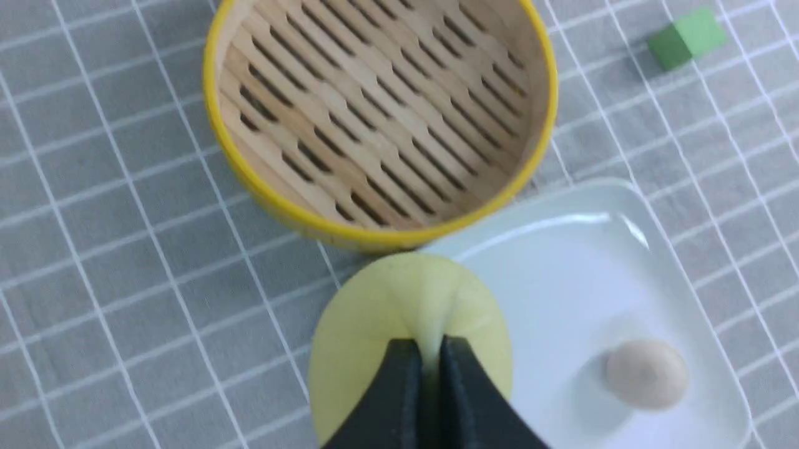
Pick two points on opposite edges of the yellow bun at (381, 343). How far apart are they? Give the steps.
Real span ≈ 4.6 cm
Edge pixels: (310, 362), (500, 313)
Span in pixels = √((500 − 310)² + (362 − 313)²) = 196 px
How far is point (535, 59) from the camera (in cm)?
37.0
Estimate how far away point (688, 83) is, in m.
0.462
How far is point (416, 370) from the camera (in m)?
0.100
